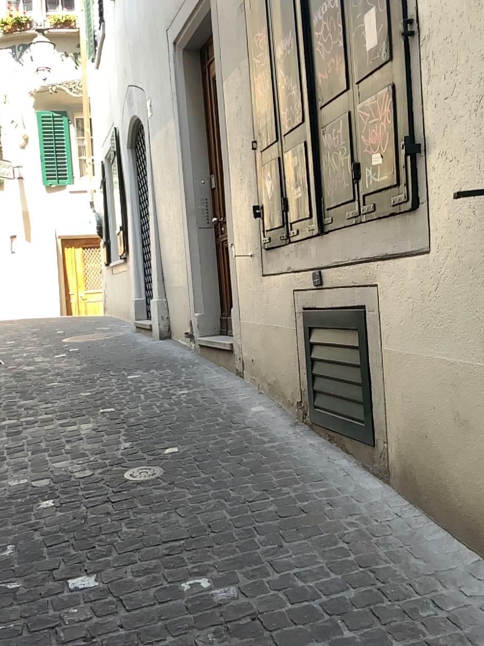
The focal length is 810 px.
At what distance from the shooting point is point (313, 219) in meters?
4.07

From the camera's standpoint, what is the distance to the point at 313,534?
3.09 meters

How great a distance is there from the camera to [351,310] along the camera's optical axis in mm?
3775

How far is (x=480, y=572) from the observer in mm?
2683

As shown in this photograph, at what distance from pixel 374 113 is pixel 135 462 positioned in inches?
81.0

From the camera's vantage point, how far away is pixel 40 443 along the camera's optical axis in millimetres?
4578

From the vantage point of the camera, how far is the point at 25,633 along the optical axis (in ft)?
8.41

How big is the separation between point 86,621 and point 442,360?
4.93ft

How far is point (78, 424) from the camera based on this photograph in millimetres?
4868

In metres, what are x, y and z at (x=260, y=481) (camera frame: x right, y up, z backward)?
(0.09, -0.72, -3.68)

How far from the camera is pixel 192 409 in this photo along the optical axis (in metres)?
4.97

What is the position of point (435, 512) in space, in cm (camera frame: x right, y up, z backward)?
(74, -72, -310)

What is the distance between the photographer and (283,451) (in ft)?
13.4

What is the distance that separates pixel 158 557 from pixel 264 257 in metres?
2.37

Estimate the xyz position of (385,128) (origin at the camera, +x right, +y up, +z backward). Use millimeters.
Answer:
(570, 770, -3177)

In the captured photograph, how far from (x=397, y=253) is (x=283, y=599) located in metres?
1.41
